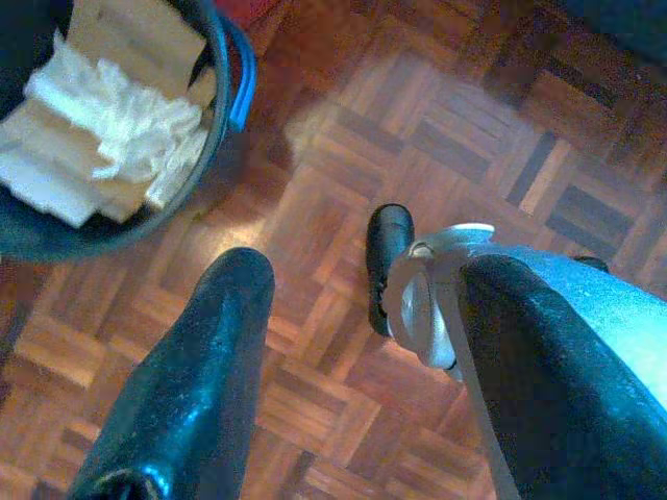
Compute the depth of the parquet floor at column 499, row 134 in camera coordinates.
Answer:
61.9 cm
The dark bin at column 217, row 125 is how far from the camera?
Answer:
33.5 cm
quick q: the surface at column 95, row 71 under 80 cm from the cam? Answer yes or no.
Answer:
yes
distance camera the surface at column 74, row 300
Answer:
63.2 cm
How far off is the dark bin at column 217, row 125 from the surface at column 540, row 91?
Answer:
50.7 cm
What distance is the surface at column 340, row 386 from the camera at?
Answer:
64.9 cm
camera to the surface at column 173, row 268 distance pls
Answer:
62.7 cm
